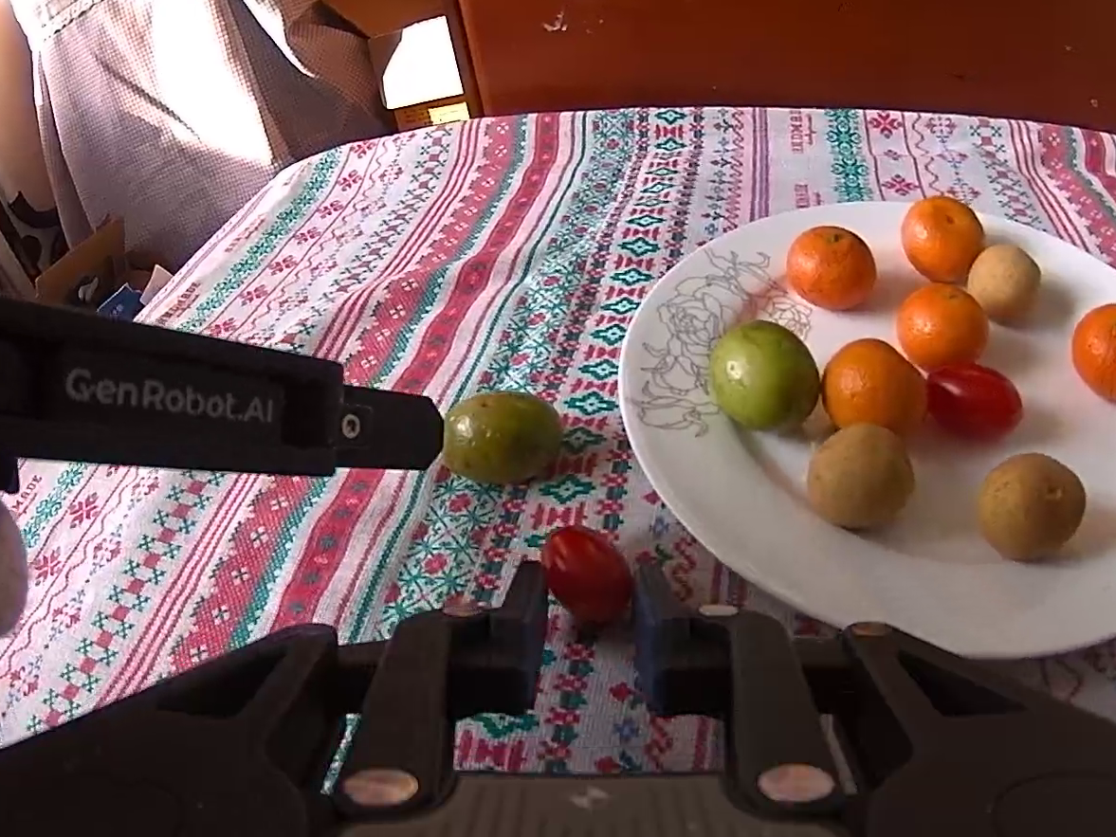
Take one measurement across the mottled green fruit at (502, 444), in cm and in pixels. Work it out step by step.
Real size ≈ 2.6 cm
Endpoints: (502, 391), (502, 483)
Size in pixels = 483 - 391 = 92 px
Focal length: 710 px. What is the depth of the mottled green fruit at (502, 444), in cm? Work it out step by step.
Depth = focal length * real size / size in pixels = 710 * 2.6 / 92 = 20.1 cm
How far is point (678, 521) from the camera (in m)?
0.186
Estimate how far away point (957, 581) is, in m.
0.149
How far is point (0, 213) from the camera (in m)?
0.574
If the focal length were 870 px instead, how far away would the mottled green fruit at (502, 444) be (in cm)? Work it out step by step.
Depth = focal length * real size / size in pixels = 870 * 2.6 / 92 = 24.6 cm
